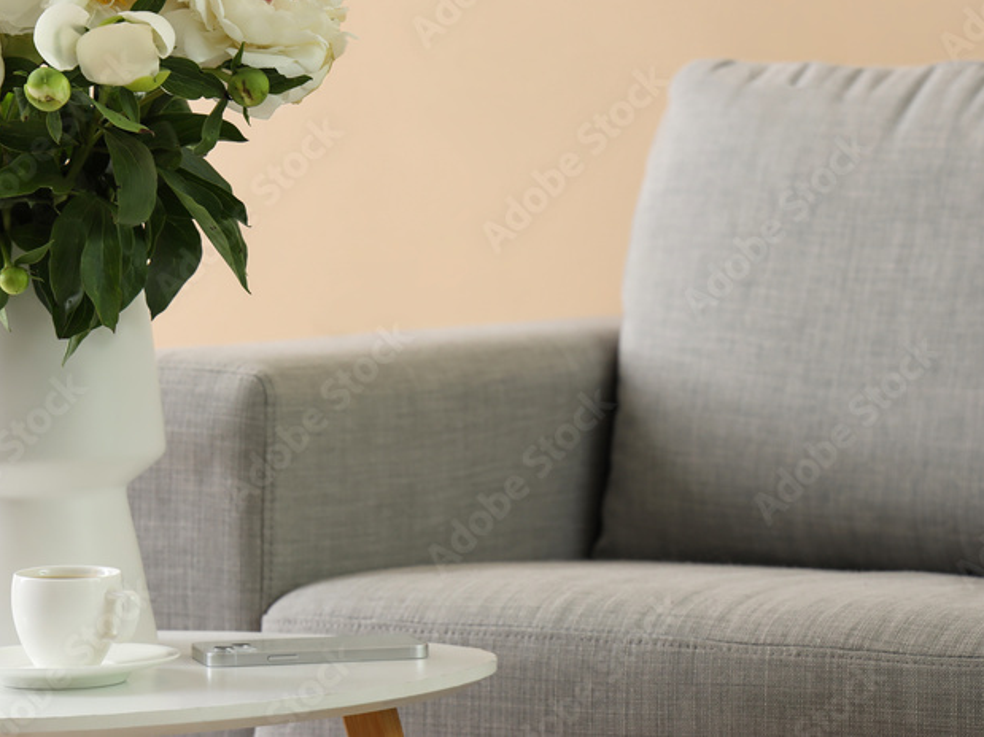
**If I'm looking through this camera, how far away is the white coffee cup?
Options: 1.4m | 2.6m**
1.4m

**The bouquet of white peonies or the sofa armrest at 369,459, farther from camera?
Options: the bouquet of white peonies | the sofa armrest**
the sofa armrest

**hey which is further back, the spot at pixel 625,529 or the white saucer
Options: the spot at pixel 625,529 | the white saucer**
the spot at pixel 625,529

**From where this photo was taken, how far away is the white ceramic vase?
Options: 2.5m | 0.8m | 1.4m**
1.4m

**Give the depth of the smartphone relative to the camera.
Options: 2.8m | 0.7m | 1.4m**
1.4m

